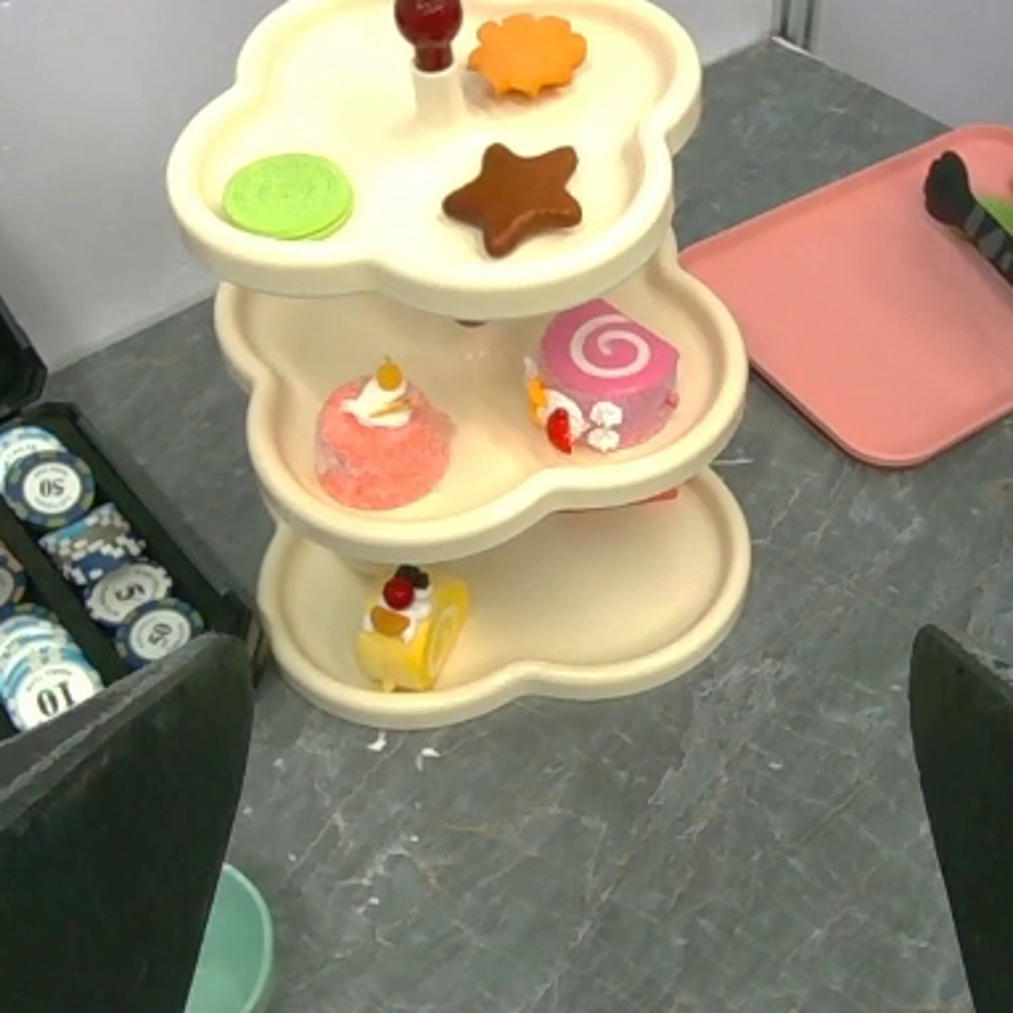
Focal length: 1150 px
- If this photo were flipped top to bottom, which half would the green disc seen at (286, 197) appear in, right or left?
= left
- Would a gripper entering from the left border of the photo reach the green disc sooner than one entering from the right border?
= yes
